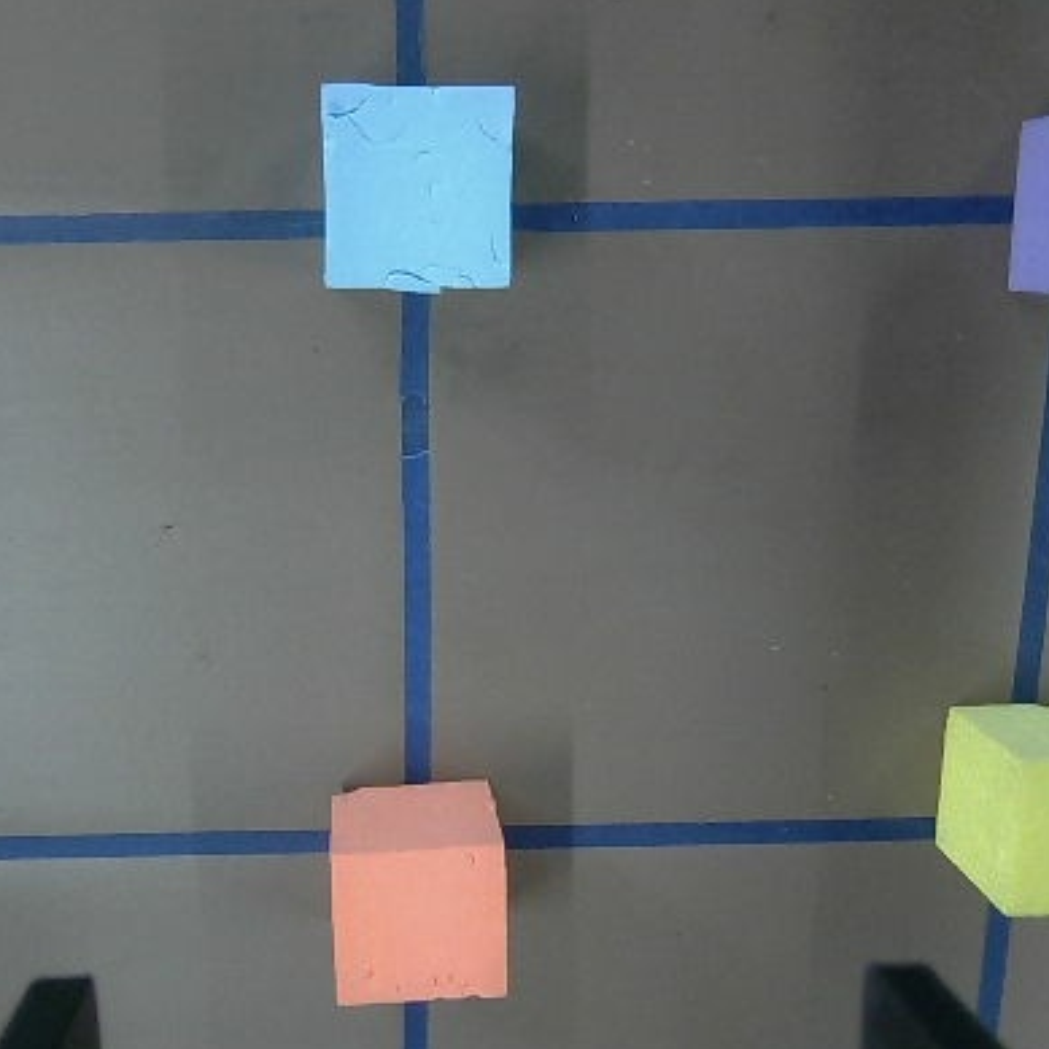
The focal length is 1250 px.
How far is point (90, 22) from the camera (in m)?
0.430
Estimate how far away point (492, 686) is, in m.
0.485
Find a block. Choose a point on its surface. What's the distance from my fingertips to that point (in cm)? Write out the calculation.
Where the fingertips would meet: at (472, 999), depth ≈ 16.0 cm
Block: at (419, 157), depth ≈ 38.4 cm
Forward = object depth - fingertip depth = 38.4 - 16.0 = 22.4 cm
Right of the fingertips ≈ 0.0 cm
Down from the fingertips ≈ -17.7 cm
Straight-line distance = sqrt(forward^2 + right^2 + down^2) = sqrt(22.4^2 + 0.0^2 + (-17.7)^2) = 28.5 cm
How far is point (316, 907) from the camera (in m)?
0.504
